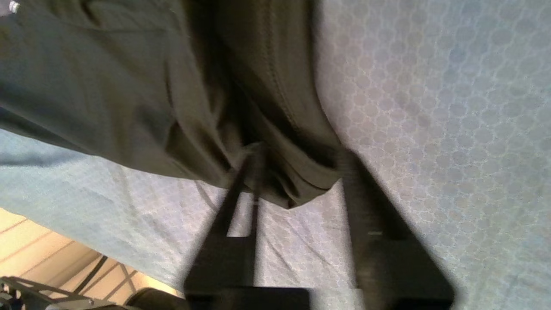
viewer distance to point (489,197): 132 millimetres.
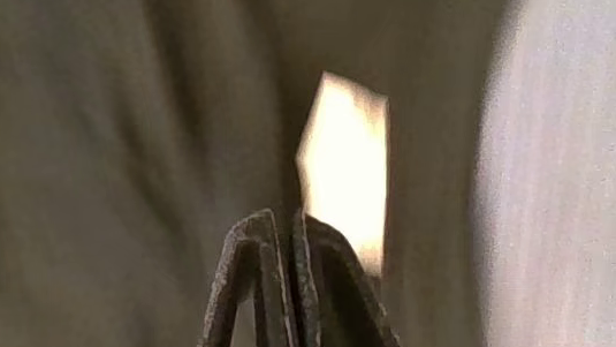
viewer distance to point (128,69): 212 millimetres.
